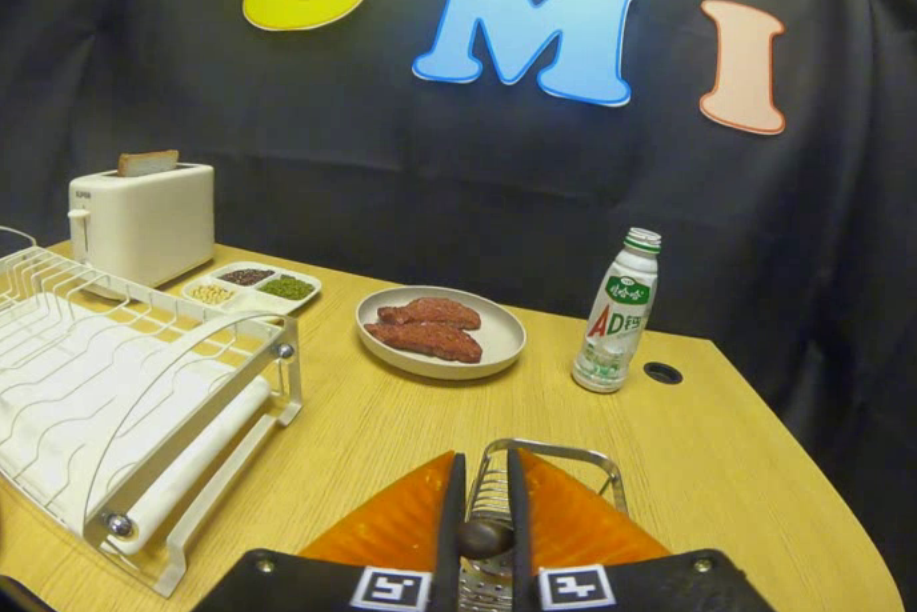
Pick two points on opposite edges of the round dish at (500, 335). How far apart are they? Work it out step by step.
Real span ≈ 20.6 cm
Edge pixels: (356, 316), (521, 349)
Span in the image = sqrt((521 - 356)^2 + (349 - 316)^2) = 168 px
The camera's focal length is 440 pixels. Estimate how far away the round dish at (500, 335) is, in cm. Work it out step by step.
Depth = focal length * real span / span in the image = 440 * 20.6 / 168 = 54.0 cm
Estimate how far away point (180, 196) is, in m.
0.472
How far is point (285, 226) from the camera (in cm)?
70.2
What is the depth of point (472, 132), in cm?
64.8
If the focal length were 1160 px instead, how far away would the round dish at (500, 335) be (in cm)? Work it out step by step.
Depth = focal length * real span / span in the image = 1160 * 20.6 / 168 = 142.2 cm
